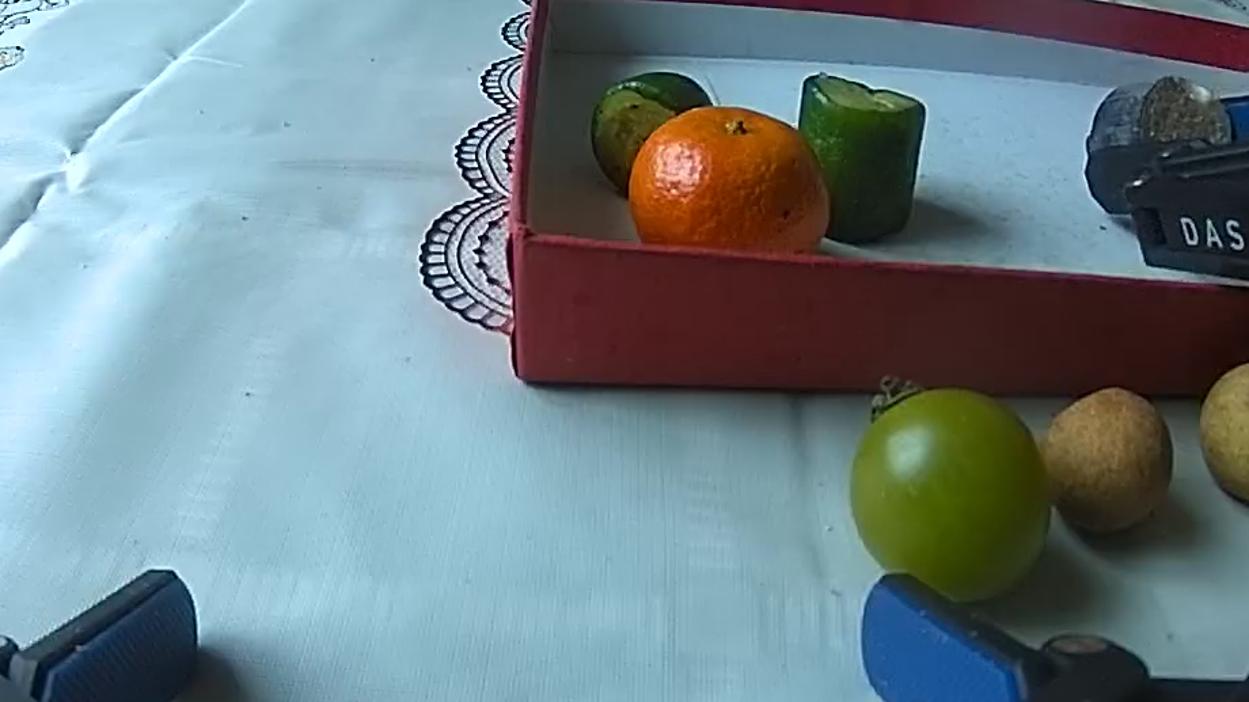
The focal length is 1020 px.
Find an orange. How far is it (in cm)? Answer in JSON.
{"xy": [721, 179], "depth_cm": 20.9}
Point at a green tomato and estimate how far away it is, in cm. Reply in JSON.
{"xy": [948, 474], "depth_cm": 14.7}
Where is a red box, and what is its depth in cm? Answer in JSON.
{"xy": [1008, 284], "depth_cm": 18.0}
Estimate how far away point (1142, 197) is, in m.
0.194
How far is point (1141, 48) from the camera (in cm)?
33.3
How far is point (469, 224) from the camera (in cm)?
25.6
